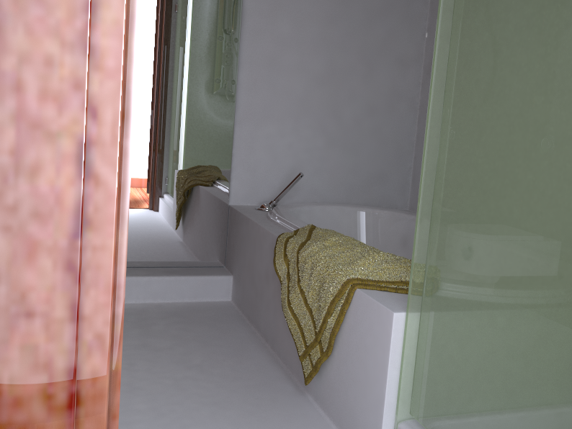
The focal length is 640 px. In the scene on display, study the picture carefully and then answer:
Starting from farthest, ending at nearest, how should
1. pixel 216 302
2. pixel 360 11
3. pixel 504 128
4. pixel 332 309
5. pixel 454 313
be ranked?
1. pixel 360 11
2. pixel 216 302
3. pixel 332 309
4. pixel 454 313
5. pixel 504 128

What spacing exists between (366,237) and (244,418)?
60.2 inches

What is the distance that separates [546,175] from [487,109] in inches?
9.5

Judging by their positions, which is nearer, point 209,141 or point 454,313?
point 454,313

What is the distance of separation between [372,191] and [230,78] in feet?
3.30

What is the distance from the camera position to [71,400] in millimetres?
463

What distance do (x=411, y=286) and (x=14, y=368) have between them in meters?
1.27

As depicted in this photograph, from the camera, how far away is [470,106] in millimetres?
1439

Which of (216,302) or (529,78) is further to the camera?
(216,302)

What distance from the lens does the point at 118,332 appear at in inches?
19.7

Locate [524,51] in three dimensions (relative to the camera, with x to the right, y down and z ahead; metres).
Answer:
(0.48, -0.33, 1.27)

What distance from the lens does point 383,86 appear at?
3445 millimetres

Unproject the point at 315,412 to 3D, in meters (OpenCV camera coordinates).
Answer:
(0.09, 0.63, 2.05)

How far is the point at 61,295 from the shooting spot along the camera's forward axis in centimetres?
45

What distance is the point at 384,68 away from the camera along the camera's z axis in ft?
11.2

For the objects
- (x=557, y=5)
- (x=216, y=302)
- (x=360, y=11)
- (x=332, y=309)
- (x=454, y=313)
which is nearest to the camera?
(x=557, y=5)

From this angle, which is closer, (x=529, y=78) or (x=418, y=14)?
(x=529, y=78)

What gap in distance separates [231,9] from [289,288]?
1.56 m

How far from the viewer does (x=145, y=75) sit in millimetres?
3017

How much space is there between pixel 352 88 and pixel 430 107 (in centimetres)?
189

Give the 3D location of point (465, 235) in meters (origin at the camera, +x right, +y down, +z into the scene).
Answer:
(0.41, 0.05, 1.45)

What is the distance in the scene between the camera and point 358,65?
133 inches

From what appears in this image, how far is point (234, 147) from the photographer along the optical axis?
127 inches
